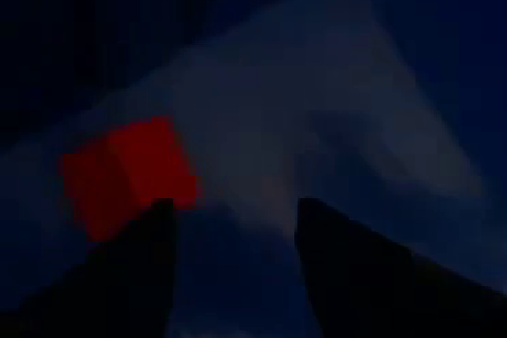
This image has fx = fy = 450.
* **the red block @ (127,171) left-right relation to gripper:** left
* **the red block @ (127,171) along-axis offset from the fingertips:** 0.013 meters
